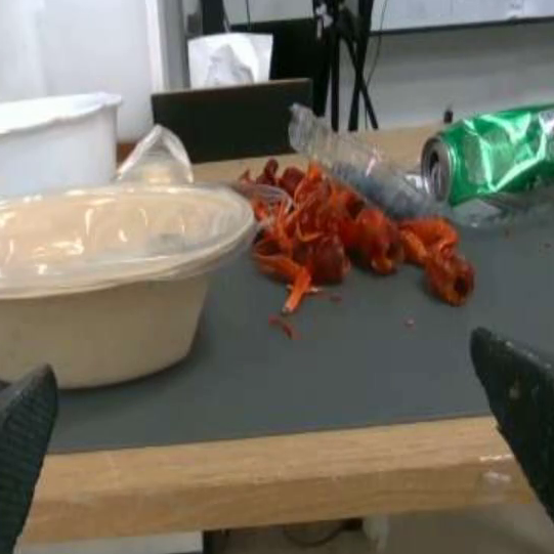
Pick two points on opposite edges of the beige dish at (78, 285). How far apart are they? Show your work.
Actual size: about 13.0 cm
Edges: (67, 192), (91, 386)
Size in the image = sqrt((91 - 67)^2 + (386 - 192)^2) = 195 px
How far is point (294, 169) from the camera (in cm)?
53.8
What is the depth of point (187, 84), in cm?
90.9
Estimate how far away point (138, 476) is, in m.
0.24
